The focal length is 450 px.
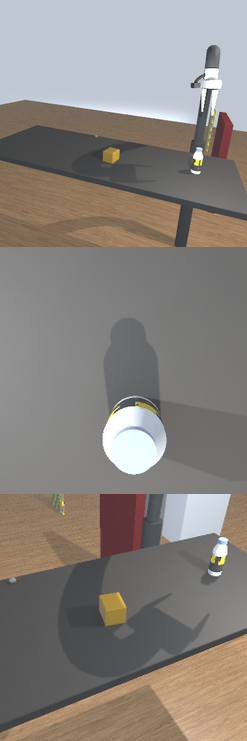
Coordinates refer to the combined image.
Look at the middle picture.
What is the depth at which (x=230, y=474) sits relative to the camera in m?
0.42

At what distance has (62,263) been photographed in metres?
0.42

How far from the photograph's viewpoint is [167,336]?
0.42 meters

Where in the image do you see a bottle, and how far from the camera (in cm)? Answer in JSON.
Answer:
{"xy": [134, 435], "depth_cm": 29.4}

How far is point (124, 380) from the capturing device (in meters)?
0.42

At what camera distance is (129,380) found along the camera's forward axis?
1.385ft

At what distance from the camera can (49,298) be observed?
0.42m
